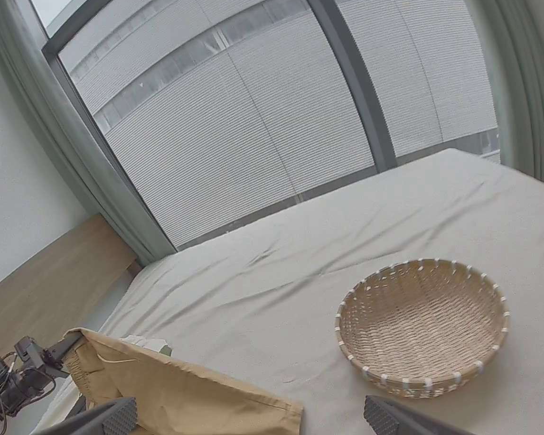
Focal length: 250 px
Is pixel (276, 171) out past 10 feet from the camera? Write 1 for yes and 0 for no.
0
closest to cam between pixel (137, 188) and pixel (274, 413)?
pixel (274, 413)
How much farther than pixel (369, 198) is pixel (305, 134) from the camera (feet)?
1.1 feet
